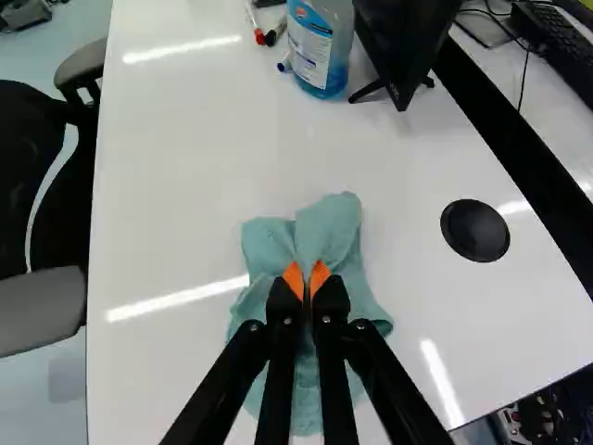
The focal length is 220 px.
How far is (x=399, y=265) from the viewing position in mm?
271

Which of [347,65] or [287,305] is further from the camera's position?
[347,65]

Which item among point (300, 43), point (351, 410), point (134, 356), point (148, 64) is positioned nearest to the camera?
point (351, 410)

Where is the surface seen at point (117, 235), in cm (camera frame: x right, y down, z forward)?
(-24.1, 0.6, 28.4)

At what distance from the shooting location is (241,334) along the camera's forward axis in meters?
0.120

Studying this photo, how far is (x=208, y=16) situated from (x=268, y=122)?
336mm

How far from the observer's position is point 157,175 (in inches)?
12.48

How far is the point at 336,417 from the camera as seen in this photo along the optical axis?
8.3 cm

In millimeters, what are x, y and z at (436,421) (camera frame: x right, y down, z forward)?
(49, 70, 80)

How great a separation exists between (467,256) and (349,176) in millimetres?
181

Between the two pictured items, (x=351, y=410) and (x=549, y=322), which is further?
(x=549, y=322)

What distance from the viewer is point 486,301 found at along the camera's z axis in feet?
0.837

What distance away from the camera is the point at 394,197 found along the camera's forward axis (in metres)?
0.306

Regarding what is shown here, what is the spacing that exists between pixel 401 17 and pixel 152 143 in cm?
38.0

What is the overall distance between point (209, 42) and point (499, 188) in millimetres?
569

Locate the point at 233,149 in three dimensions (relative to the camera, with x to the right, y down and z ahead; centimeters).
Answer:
(-10.8, -12.3, 33.4)

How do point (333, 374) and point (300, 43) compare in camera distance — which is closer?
point (333, 374)

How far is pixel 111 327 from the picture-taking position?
9.56 inches

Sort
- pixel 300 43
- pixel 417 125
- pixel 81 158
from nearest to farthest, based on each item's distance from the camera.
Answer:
pixel 300 43, pixel 417 125, pixel 81 158

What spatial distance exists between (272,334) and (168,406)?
190mm

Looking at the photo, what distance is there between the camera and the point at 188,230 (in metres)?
0.286

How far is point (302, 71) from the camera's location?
350mm

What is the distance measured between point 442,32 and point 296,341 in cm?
32.4
